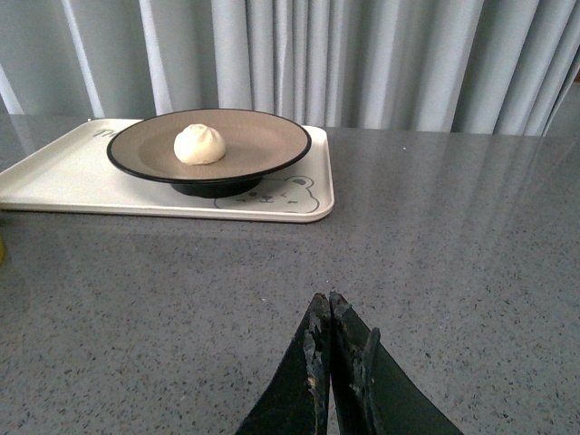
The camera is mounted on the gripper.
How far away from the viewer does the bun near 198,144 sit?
0.406m.
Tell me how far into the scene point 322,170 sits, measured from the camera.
0.463m.
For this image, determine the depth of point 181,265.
0.306m.
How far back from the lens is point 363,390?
0.065m.
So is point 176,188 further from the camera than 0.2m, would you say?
Yes.
